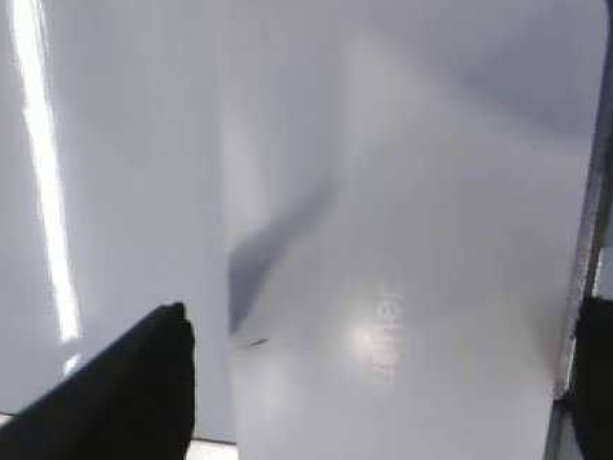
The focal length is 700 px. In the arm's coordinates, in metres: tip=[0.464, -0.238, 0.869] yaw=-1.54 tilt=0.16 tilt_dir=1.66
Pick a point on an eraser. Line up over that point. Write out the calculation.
Eraser: pixel (413, 239)
Where the gripper would land: (384, 329)
Gap right in the image: about 0.005 m
Gap up in the image: about 0.018 m
Image right, in the arm's axes = (cos(yaw), sin(yaw)) = (cos(-1.54), sin(-1.54)) = (0.031, -1.000)
Image up, in the arm's axes = (-sin(yaw), cos(yaw)) = (1.000, 0.031)
Move = gap right * image right + gap up * image up = 0.005 * (0.031, -1.000) + 0.018 * (1.000, 0.031) = (0.018, -0.004) m
Goal = tip + move = (0.464, -0.238) + (0.018, -0.004) = (0.482, -0.242) m
Length of the move = sqrt(0.018^2 + (-0.004)^2) = 0.018 m
Lined up already (within 0.02 m)? 0.018 < 0.02, so yes
